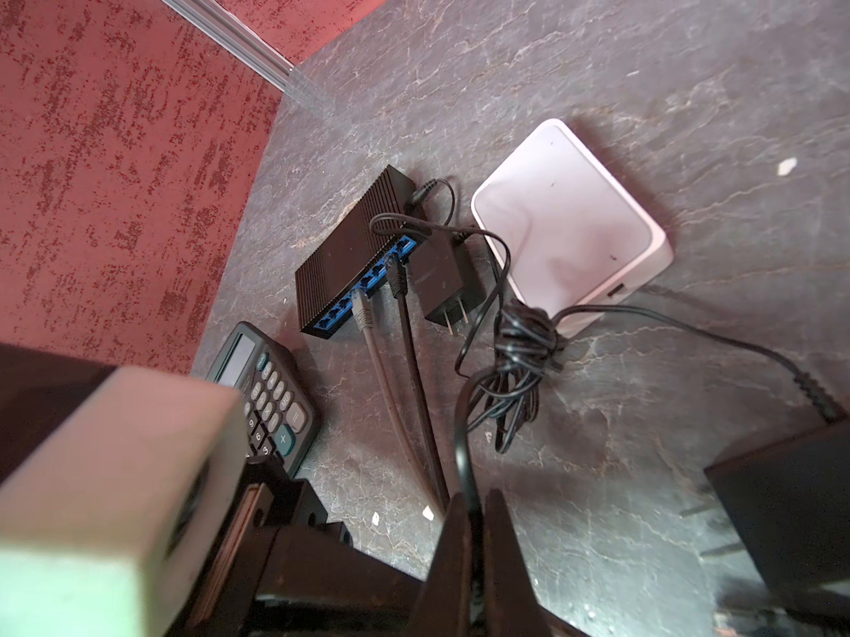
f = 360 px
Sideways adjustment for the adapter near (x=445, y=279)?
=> Left by 1.3 centimeters.
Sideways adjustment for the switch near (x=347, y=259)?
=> Left by 9.8 centimeters.
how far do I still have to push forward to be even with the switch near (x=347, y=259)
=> 22.1 centimeters.
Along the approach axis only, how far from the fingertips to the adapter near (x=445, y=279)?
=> 14.6 centimeters.
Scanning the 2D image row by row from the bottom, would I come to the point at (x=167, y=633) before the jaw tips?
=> Yes.
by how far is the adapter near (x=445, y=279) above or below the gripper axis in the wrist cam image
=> Up by 0.2 centimeters.
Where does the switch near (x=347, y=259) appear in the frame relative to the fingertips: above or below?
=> Above.
